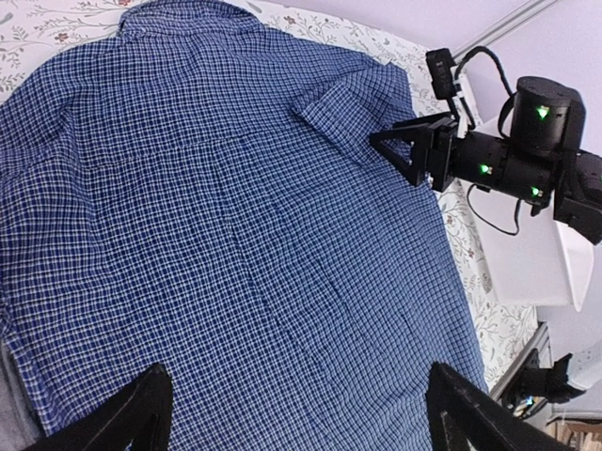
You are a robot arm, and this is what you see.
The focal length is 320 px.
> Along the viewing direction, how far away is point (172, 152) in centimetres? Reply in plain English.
Close to 28.0 centimetres.
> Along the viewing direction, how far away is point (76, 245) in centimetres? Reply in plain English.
Close to 20.5 centimetres.
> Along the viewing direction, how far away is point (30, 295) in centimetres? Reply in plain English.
Close to 17.4 centimetres.
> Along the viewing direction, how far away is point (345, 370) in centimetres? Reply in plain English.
Close to 31.4 centimetres.
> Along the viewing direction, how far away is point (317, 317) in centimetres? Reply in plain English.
Close to 31.0 centimetres.
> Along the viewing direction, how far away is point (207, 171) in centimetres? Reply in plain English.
Close to 29.5 centimetres.
